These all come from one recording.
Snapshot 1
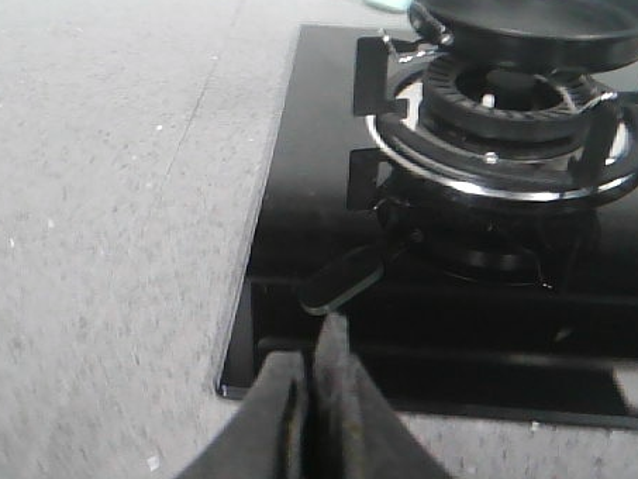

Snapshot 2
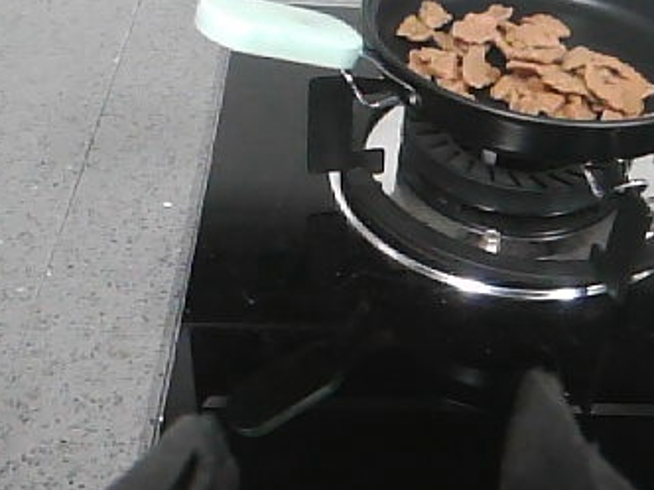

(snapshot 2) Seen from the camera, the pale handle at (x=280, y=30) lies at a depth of 13.6 inches.
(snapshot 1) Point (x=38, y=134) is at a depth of 17.6 inches.
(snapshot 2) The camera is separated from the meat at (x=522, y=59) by 16.5 inches.
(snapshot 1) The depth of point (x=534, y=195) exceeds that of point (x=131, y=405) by 4.5 inches.
